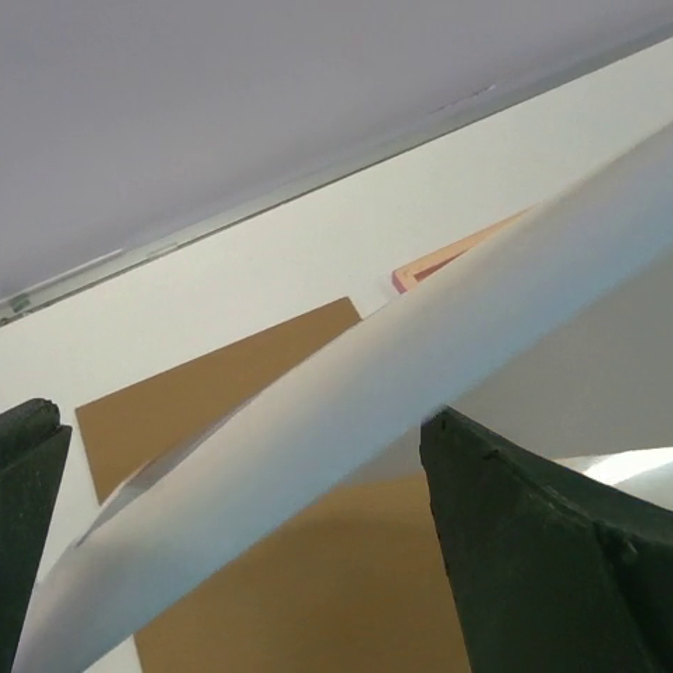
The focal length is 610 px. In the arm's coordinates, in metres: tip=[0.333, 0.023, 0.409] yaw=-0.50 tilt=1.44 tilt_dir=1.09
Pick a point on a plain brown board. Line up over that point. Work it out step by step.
Plain brown board: at (330, 602)
Spot straight below the gripper: (321, 623)
Gap right in the image ≈ 0.007 m
Gap up in the image ≈ 0.015 m
Image right, in the arm's axes = (cos(yaw), sin(yaw)) = (cos(-0.50), sin(-0.50)) = (0.878, -0.479)
Image up, in the arm's axes = (-sin(yaw), cos(yaw)) = (0.479, 0.878)
Move = gap right * image right + gap up * image up = 0.007 * (0.878, -0.479) + 0.015 * (0.479, 0.878) = (0.013, 0.010) m
Target = tip + move = (0.333, 0.023) + (0.013, 0.010) = (0.346, 0.033) m
Distance to move = sqrt(0.013^2 + 0.010^2) = 0.016 m
Lined up to begin with (within 0.02 m)? 0.016 < 0.02, so yes
